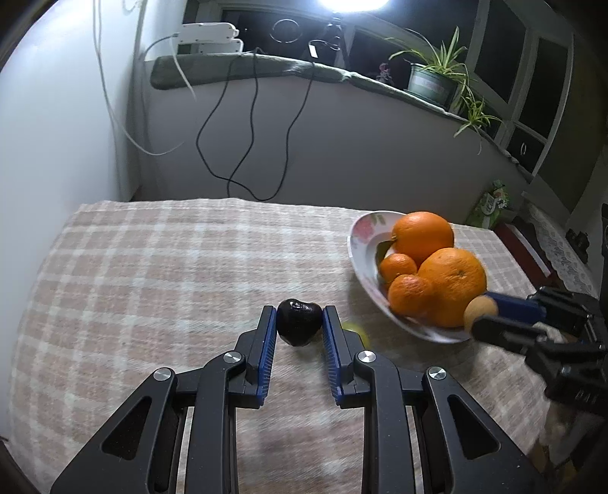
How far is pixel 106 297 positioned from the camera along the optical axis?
153mm

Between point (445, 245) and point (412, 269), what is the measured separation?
0.176 ft

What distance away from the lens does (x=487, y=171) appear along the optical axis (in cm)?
64.3

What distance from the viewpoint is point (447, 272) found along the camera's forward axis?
0.17 m

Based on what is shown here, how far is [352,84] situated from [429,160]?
0.34m

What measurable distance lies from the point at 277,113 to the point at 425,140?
0.42 meters

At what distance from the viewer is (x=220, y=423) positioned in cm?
4.9

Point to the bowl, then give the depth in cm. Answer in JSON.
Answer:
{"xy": [359, 236], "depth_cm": 23.7}

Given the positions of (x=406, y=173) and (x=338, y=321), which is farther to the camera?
(x=406, y=173)

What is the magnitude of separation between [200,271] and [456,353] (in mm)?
265

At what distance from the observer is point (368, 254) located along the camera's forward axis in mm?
237

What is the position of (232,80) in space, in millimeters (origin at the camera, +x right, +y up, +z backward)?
(-135, 347, -364)

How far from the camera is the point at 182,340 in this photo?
0.501 feet

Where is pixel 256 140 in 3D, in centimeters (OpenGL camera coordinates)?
(-9.7, 25.0, -47.1)

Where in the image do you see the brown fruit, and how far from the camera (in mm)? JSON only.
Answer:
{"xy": [480, 310], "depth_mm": 111}

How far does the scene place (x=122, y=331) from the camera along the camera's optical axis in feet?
0.46

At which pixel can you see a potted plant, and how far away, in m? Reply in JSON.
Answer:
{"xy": [433, 80], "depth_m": 0.450}

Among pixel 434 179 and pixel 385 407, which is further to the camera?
pixel 434 179

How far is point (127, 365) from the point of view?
4.82 inches

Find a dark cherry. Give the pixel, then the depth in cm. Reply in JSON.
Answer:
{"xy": [298, 323], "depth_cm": 11.1}

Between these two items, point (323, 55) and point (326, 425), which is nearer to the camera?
point (326, 425)
